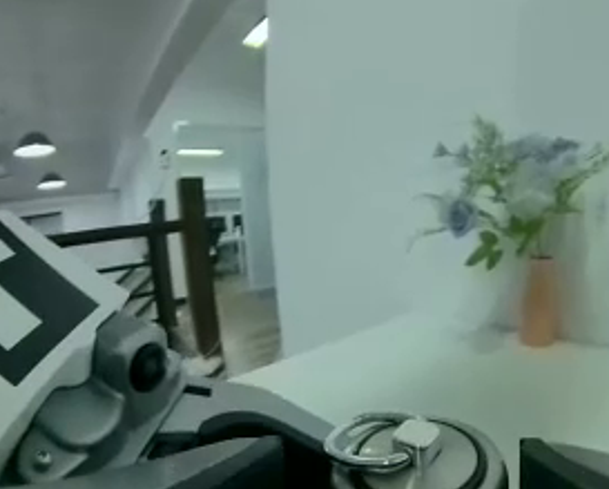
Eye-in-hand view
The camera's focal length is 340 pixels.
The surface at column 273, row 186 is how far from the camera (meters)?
The camera is 1.106 meters from the surface at column 273, row 186.

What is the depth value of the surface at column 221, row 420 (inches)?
5.0 inches from the camera.

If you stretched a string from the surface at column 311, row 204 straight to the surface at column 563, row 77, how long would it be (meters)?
0.668 meters

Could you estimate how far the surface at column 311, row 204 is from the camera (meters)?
I'd say 0.926 meters.

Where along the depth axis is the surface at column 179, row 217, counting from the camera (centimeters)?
Roughly 218.8 centimeters from the viewpoint.

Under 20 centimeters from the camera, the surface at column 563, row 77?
No

